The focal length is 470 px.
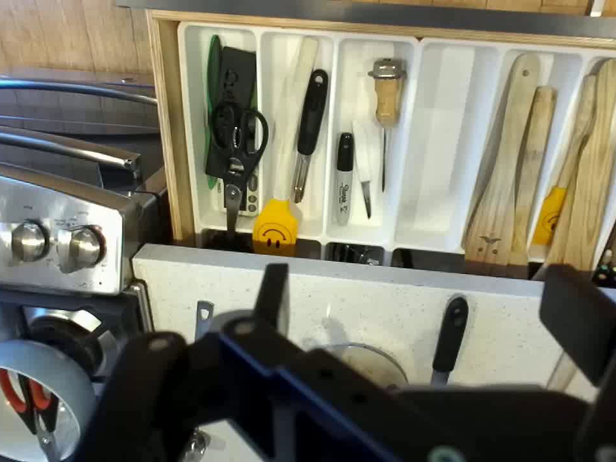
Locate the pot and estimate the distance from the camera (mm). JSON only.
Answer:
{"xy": [369, 360], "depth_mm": 619}

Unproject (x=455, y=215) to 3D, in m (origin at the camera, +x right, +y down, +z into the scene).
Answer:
(0.207, -0.022, 0.653)

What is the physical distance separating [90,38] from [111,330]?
1.18 m

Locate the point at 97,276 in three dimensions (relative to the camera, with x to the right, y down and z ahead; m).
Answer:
(-0.256, 0.055, 0.582)

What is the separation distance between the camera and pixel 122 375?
0.10 meters

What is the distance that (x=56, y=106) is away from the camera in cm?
106.4

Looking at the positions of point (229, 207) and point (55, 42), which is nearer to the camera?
point (229, 207)

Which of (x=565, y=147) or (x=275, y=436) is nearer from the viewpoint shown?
(x=275, y=436)

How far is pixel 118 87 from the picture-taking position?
103.1 centimetres

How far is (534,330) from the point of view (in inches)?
22.14

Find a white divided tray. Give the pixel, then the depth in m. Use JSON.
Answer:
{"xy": [437, 145], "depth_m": 0.634}

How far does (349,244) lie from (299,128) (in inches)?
7.18

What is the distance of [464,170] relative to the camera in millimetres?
631

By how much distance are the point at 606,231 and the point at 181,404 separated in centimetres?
65.8

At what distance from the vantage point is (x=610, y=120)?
0.56 metres

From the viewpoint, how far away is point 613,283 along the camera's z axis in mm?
615

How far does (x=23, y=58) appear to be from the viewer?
1.52m

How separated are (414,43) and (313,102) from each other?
14.4cm

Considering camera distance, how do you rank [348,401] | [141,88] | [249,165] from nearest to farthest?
[348,401], [249,165], [141,88]
